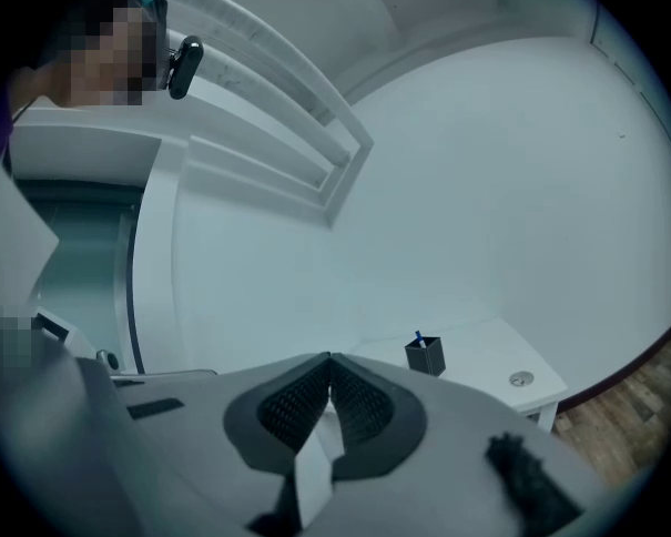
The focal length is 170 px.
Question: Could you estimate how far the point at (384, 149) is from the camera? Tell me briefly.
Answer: Depth: 95.6 centimeters.

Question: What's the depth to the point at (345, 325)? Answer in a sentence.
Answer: Its depth is about 97.7 centimeters.

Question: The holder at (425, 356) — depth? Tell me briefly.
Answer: Depth: 46.6 centimeters.

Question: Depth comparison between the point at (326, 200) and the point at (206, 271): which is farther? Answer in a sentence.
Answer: The point at (326, 200) sits farther back.

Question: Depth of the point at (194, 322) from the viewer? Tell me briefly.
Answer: 39.9 centimeters.

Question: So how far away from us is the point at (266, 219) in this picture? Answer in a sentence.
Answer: The depth is 76.8 centimeters.

